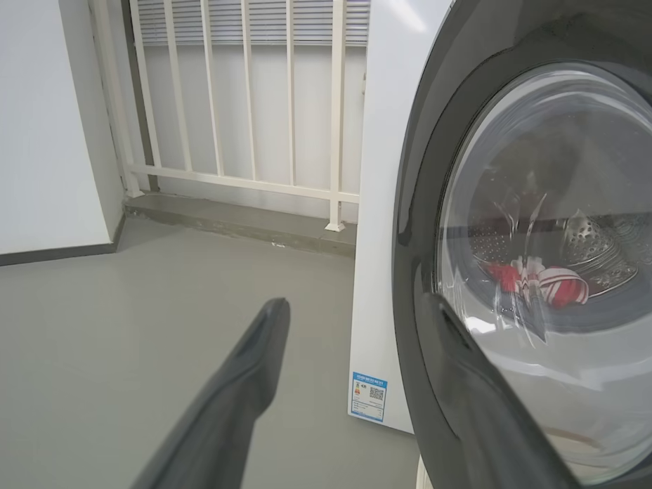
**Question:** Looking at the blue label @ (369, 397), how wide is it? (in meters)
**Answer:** 0.064 m

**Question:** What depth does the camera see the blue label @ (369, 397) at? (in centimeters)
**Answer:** 58.9 cm

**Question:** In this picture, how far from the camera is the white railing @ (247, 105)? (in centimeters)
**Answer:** 120.0 cm

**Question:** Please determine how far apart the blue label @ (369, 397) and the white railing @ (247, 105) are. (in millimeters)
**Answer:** 1053 mm

